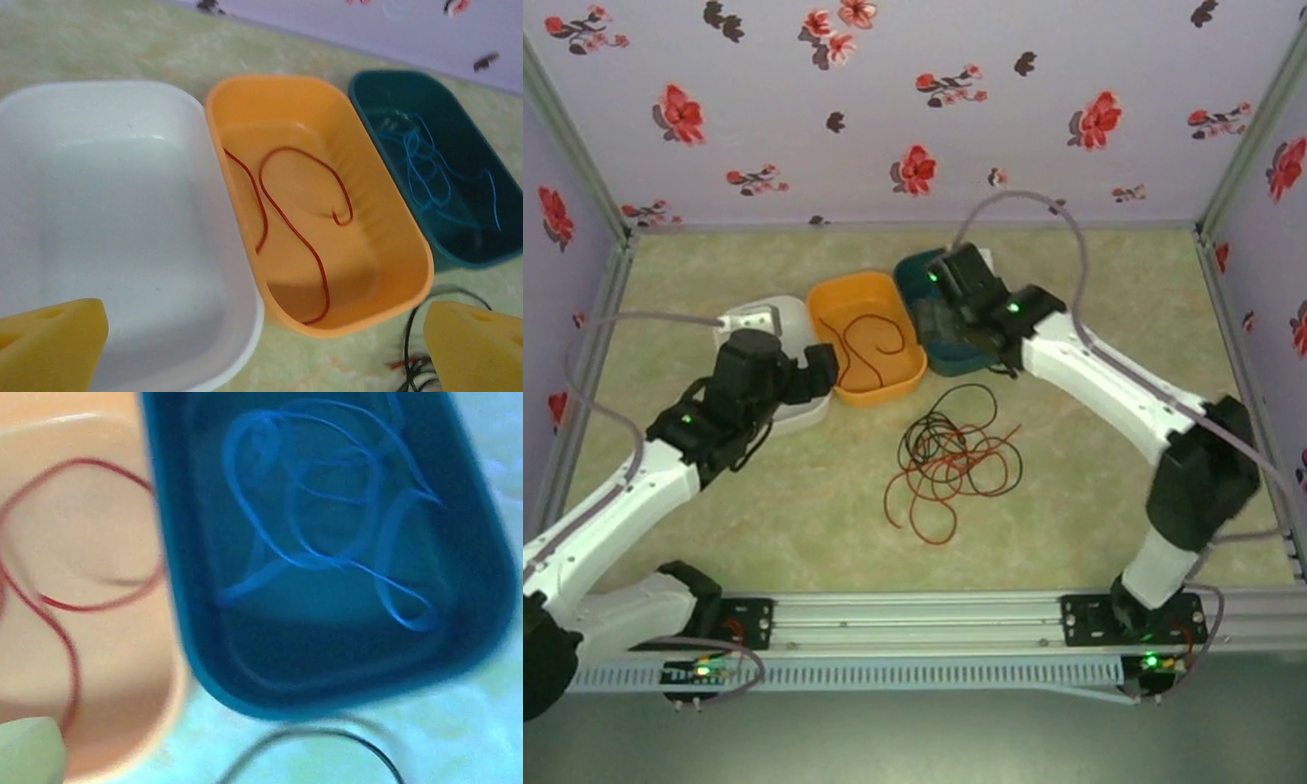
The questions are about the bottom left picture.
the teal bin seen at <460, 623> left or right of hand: right
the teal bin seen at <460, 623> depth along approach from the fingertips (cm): 16
